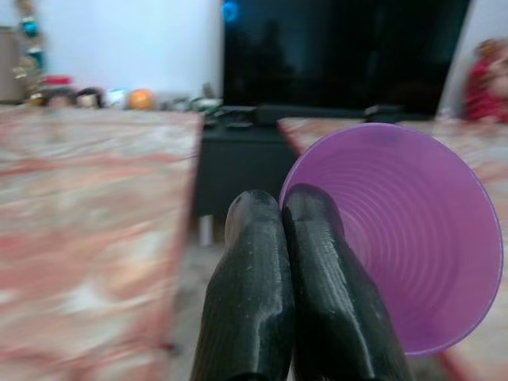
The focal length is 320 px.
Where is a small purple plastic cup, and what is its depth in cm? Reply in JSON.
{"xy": [418, 216], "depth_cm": 13.2}
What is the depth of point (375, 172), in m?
0.136
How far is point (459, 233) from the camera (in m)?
0.116
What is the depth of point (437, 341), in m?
0.098
